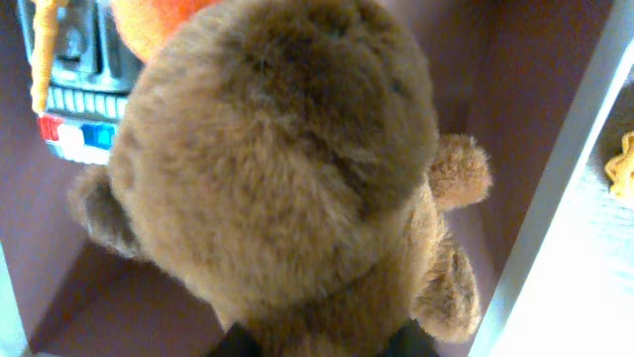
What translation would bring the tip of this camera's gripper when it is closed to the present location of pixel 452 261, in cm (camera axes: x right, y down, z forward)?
(4.3, -0.9, 0.5)

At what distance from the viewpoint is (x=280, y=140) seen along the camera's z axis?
65 mm

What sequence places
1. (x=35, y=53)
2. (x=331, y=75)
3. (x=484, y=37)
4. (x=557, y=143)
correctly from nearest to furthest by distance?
1. (x=331, y=75)
2. (x=557, y=143)
3. (x=35, y=53)
4. (x=484, y=37)

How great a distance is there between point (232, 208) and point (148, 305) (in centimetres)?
15.0

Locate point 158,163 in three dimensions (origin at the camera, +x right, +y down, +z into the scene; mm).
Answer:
(-33, -3, 68)

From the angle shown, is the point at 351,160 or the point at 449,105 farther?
the point at 449,105

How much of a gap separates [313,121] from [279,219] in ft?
0.069

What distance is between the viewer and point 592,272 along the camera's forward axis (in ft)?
0.630

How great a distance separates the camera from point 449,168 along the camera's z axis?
96 mm

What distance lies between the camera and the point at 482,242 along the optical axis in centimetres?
11.8

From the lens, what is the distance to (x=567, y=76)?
9.1 cm

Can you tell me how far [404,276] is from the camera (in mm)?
72

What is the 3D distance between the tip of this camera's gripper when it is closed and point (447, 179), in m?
0.053

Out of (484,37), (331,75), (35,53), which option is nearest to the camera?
(331,75)

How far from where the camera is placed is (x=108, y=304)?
176mm

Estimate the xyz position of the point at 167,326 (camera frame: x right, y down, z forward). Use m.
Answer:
(-0.076, 0.078, 0.167)

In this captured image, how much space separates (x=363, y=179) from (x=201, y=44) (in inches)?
1.77

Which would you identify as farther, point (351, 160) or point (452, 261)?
point (452, 261)

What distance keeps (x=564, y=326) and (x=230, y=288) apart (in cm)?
23.9

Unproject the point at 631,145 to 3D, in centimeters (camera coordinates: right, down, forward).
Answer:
(16.1, -1.6, 16.1)

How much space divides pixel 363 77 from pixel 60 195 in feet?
0.542

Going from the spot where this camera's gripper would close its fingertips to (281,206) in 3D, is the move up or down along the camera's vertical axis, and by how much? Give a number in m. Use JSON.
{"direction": "up", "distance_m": 0.029}

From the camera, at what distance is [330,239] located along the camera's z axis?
6.5 cm

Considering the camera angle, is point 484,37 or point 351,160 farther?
point 484,37

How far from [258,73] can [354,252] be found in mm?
42

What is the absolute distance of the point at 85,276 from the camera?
0.178 metres

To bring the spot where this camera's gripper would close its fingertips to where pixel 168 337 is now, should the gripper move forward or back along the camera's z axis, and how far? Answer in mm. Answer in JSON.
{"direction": "forward", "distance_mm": 67}
